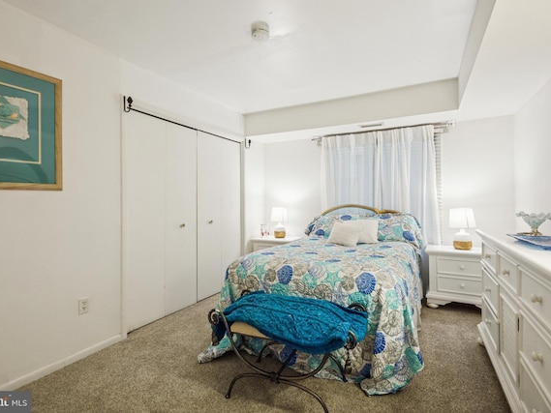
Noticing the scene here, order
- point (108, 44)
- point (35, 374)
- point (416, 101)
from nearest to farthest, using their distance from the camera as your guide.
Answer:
1. point (35, 374)
2. point (108, 44)
3. point (416, 101)

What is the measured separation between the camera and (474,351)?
223 cm

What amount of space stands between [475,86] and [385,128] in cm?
133

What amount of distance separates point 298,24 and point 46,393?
2905 millimetres

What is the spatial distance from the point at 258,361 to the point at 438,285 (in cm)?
213

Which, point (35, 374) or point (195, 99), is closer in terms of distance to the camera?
point (35, 374)

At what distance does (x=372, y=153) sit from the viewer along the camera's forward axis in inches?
154

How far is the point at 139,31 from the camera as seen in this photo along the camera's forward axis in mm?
2214

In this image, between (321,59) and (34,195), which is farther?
(321,59)

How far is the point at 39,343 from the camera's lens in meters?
2.00

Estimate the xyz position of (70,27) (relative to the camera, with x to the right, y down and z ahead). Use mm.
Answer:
(-1468, -1281, 2141)

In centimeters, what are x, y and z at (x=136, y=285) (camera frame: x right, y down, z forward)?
(-128, 73, 276)

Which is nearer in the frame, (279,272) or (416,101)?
(279,272)

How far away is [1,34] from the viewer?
1.85 meters

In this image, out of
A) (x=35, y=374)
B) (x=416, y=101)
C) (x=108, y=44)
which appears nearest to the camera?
(x=35, y=374)

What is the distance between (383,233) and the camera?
3.30 m

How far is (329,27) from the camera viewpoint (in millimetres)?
2180

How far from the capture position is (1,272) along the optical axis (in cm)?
185

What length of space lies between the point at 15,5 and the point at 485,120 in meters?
4.32

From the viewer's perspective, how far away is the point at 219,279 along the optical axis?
3.85 metres

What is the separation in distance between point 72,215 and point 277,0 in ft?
6.74

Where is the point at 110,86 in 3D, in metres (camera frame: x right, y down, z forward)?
(-1.37, -1.00, 2.49)

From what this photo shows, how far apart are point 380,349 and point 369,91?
9.07 feet
